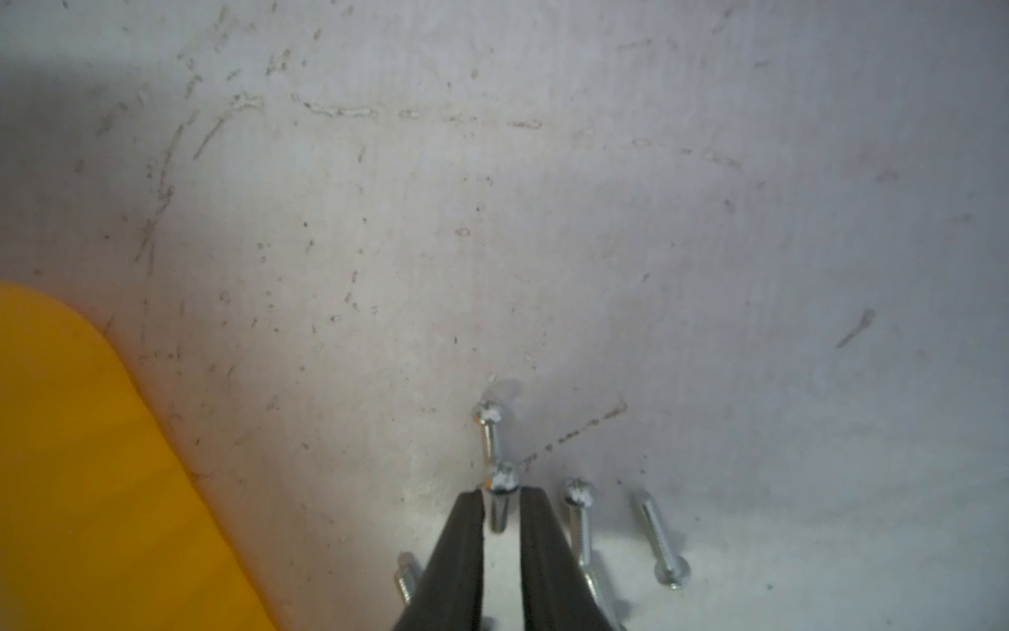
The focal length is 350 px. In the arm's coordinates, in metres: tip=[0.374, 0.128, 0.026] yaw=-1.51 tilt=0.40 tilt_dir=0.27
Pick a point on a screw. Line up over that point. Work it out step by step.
Screw: pixel (500, 511)
Where the gripper would land: (503, 492)
Error right in the picture ≈ 0.000 m
Error up in the picture ≈ -0.006 m
Picture right, in the arm's axes = (cos(yaw), sin(yaw)) = (cos(-1.51), sin(-1.51)) = (0.061, -0.998)
Picture up, in the arm's axes = (-sin(yaw), cos(yaw)) = (0.998, 0.061)
Move = error right × picture right + error up × picture up = 0.000 × (0.061, -0.998) + (-0.006) × (0.998, 0.061) = (-0.006, 0.000) m
Target = tip + move = (0.374, 0.128) + (-0.006, 0.000) = (0.368, 0.128) m
Length of the move = √((-0.006)² + 0.000²) = 0.006 m
Lined up before moving (within 0.02 m)? 0.006 < 0.02, so yes
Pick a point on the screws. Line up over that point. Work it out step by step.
Screws: pixel (660, 538)
Where the gripper would land: (503, 492)
Error right in the picture ≈ 0.047 m
Error up in the picture ≈ -0.012 m
Picture right, in the arm's axes = (cos(yaw), sin(yaw)) = (cos(-1.51), sin(-1.51)) = (0.061, -0.998)
Picture up, in the arm's axes = (-sin(yaw), cos(yaw)) = (0.998, 0.061)
Move = error right × picture right + error up × picture up = 0.047 × (0.061, -0.998) + (-0.012) × (0.998, 0.061) = (-0.009, -0.048) m
Target = tip + move = (0.374, 0.128) + (-0.009, -0.048) = (0.365, 0.080) m
Length of the move = √((-0.009)² + (-0.048)²) = 0.049 m
Lined up before moving (within 0.02 m)? 0.049 ≥ 0.02, so no
